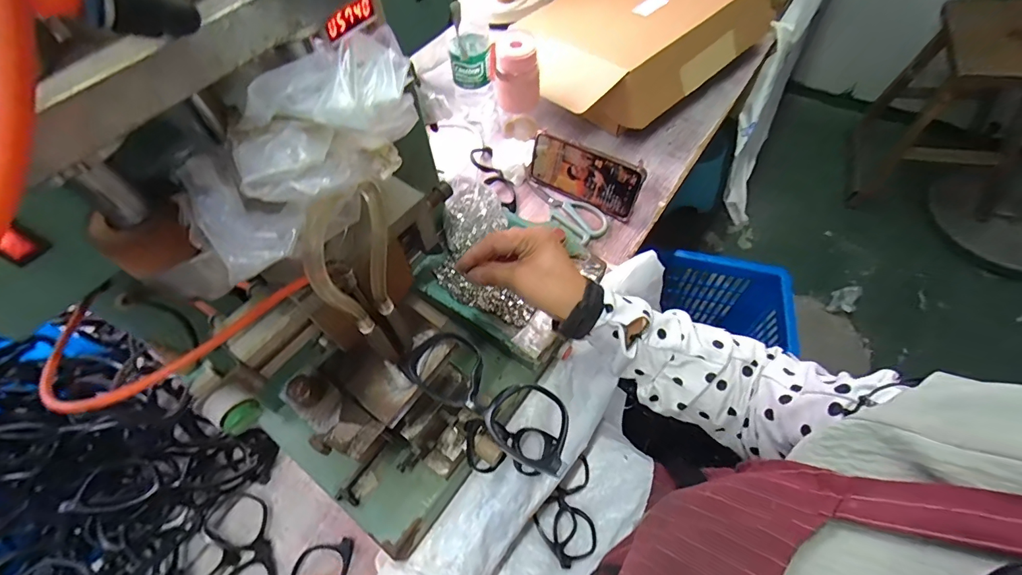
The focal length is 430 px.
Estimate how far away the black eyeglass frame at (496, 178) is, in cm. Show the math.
Opposite edges: (477, 148), (516, 212)
True size across the line of sight ≈ 11.5 cm
Size in pixels = √((516 - 477)² + (212 - 148)²) = 75 px
Distance = focal length × true size / size in pixels = 430 × 11.5 / 75 = 65.9 cm
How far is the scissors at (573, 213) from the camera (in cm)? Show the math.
Opposite edges: (528, 180), (598, 238)
True size across the line of sight ≈ 13.3 cm
Size in pixels = √((598 - 528)² + (238 - 180)²) = 91 px
Distance = focal length × true size / size in pixels = 430 × 13.3 / 91 = 62.8 cm
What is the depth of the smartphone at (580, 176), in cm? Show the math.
Opposite edges: (532, 152), (638, 196)
True size across the line of sight ≈ 16.1 cm
Size in pixels = √((638 - 532)² + (196 - 152)²) = 115 px
Distance = focal length × true size / size in pixels = 430 × 16.1 / 115 = 60.2 cm
